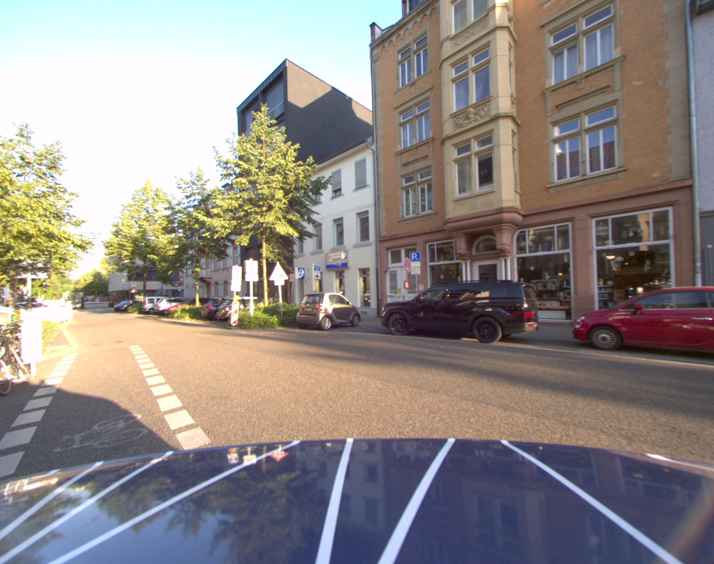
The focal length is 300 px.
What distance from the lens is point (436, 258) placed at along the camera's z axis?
49.1 feet

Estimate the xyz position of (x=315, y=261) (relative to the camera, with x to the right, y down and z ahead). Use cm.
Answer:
(-290, -146, 2119)

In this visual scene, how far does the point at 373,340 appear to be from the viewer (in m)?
9.84

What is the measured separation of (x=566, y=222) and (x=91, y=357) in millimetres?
16108

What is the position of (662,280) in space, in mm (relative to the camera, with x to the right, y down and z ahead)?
(9555, -33, 9616)

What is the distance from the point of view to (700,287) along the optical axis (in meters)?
8.95

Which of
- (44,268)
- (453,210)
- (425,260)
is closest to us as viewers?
(453,210)

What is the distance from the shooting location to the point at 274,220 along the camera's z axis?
15.6 m

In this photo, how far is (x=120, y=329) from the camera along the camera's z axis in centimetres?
1567

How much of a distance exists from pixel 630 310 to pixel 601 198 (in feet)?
17.5

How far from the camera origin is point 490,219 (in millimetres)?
11674

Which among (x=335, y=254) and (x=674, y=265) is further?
(x=335, y=254)

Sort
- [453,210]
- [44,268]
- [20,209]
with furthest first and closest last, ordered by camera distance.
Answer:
1. [44,268]
2. [453,210]
3. [20,209]

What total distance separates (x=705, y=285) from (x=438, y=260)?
31.5 feet

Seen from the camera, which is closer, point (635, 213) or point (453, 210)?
point (635, 213)

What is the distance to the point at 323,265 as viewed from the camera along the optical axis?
20.6m

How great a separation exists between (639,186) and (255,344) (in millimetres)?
13210

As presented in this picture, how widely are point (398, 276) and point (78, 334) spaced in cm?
1623

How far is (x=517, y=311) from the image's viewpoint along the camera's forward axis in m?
7.85

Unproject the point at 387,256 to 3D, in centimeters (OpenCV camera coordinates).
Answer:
(174, -142, 1705)

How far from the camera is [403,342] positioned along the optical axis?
9.38 meters

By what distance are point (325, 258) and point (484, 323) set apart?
1373 centimetres

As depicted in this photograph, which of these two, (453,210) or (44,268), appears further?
(44,268)
